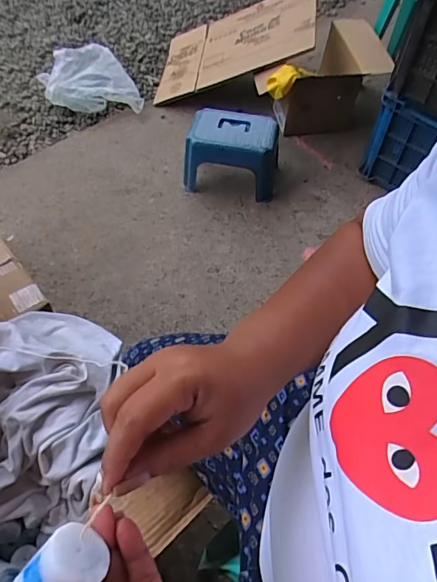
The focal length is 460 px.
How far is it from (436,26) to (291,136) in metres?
0.592

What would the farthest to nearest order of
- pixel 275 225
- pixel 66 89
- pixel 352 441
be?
1. pixel 66 89
2. pixel 275 225
3. pixel 352 441

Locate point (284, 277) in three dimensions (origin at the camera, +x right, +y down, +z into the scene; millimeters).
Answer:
(189, -39, 1310)

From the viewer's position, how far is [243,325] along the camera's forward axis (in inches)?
12.85

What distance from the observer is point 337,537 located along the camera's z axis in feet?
0.777

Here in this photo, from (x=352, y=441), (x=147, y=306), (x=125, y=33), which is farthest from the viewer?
(x=125, y=33)

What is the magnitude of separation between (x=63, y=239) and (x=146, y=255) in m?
0.259

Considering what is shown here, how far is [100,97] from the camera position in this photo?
1.667 metres

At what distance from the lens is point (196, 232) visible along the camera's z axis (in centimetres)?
138.9

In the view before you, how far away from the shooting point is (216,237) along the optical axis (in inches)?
54.29

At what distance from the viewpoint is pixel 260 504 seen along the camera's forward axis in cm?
40.8

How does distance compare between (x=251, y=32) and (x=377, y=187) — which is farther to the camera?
(x=251, y=32)

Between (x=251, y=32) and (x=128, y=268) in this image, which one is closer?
(x=128, y=268)

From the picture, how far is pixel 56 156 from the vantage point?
1538mm

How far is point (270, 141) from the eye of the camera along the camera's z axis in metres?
1.337

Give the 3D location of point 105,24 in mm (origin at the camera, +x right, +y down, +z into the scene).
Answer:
(-494, -1167, 1989)

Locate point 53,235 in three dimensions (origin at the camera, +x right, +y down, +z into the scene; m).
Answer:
(-0.490, -0.164, 1.358)

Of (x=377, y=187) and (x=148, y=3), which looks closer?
(x=377, y=187)

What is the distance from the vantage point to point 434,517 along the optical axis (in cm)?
19.4

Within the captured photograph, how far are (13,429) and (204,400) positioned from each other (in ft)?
1.371

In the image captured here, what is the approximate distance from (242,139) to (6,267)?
77.2 cm

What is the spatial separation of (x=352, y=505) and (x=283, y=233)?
121.5 cm

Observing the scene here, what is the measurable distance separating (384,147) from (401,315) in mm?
1325
